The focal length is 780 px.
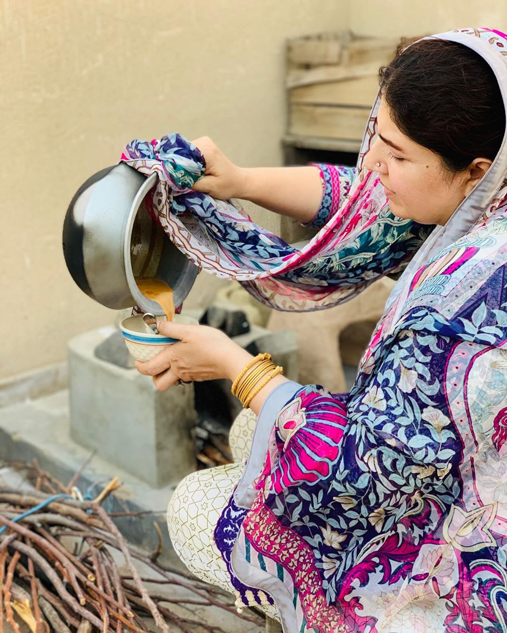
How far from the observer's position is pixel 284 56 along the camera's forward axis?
13.8ft

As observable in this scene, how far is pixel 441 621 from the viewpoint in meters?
1.44

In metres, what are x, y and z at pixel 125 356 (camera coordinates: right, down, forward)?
(-0.47, 0.15, 2.90)

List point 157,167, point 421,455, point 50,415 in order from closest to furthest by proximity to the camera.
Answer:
point 421,455 < point 157,167 < point 50,415

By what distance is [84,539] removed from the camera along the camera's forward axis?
8.71 feet

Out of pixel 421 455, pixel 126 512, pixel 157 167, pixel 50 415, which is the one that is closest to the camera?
pixel 421 455

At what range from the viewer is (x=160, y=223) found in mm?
1785

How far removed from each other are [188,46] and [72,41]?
2.16 ft

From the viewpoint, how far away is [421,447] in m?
1.31

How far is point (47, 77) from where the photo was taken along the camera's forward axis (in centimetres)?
315

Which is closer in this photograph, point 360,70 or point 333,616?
point 333,616

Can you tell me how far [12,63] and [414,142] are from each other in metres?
2.11

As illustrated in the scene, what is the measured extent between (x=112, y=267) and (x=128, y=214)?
0.12 meters

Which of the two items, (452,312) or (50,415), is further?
(50,415)

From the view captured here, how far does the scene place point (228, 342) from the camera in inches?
63.9

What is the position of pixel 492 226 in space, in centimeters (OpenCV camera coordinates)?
(43, -16, 141)

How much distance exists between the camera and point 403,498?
1.39 meters

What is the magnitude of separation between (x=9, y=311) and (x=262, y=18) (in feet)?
6.51

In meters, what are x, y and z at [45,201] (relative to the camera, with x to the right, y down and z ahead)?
(-0.88, -0.49, 3.31)

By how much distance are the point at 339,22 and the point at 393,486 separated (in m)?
3.68

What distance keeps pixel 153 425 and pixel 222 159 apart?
4.06 feet

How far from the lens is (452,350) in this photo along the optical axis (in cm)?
131

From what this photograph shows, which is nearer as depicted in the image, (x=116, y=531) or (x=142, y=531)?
(x=116, y=531)
